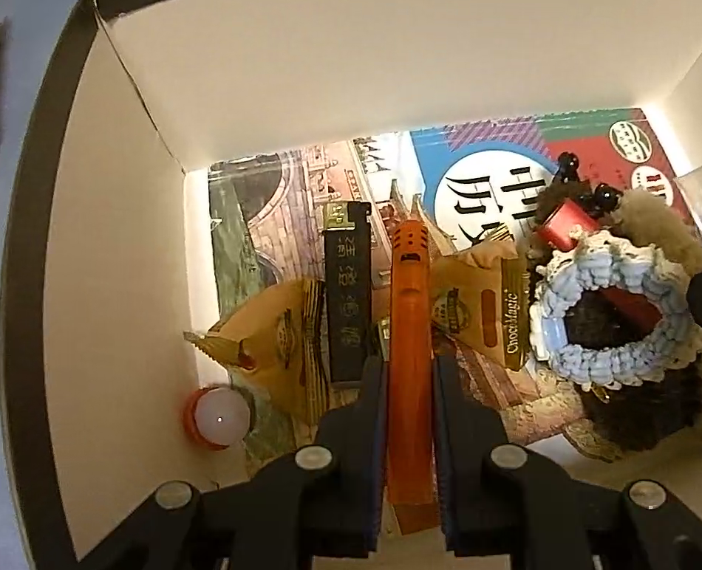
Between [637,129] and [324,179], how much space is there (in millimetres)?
184

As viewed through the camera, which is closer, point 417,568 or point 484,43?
point 417,568

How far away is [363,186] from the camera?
20.9 centimetres

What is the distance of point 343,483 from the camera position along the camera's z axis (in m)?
0.077

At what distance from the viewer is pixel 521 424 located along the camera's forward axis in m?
0.172

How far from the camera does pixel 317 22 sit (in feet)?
0.486

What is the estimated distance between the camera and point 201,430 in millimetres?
162

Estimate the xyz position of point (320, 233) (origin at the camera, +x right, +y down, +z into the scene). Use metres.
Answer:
(-0.014, -0.023, 0.202)

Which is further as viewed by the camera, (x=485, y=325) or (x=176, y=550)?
(x=485, y=325)

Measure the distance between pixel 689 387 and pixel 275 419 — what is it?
17.5 cm

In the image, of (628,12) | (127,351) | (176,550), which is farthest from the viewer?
(628,12)

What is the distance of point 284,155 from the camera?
0.702 ft

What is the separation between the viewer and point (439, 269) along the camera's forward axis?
0.167 meters

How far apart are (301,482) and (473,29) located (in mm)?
174

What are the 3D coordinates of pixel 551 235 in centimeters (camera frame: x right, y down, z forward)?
(7.3, -1.8, 15.5)

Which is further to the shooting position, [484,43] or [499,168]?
[499,168]

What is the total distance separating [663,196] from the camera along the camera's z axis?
0.204m

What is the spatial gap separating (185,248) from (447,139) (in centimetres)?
13.8

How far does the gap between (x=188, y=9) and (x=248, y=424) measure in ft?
0.507

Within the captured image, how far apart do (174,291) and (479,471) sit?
0.149 metres

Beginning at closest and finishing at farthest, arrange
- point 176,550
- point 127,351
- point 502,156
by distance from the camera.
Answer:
point 176,550 < point 127,351 < point 502,156

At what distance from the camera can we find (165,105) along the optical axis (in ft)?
0.560

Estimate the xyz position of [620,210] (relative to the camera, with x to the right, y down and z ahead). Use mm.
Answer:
(111, -30, 162)
